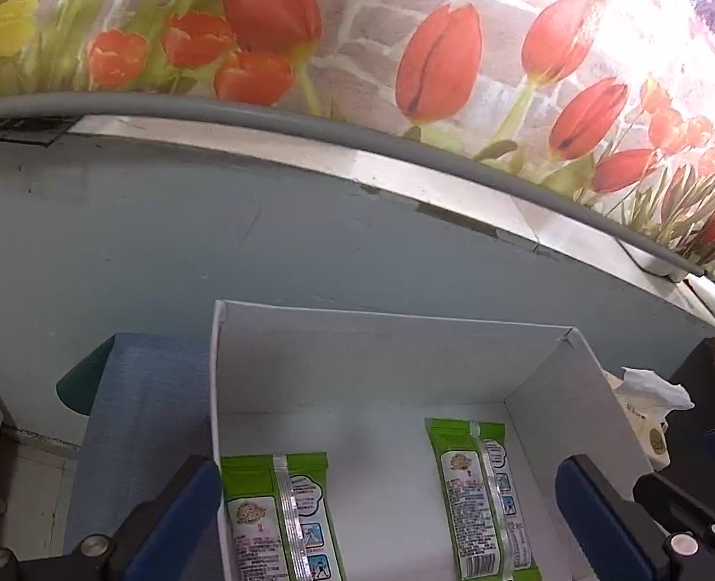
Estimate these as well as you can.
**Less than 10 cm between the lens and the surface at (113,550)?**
Yes

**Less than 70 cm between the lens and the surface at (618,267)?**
Yes

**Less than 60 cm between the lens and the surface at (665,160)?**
Yes

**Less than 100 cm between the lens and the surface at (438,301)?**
Yes

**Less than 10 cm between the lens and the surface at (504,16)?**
No

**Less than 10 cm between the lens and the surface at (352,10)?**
No

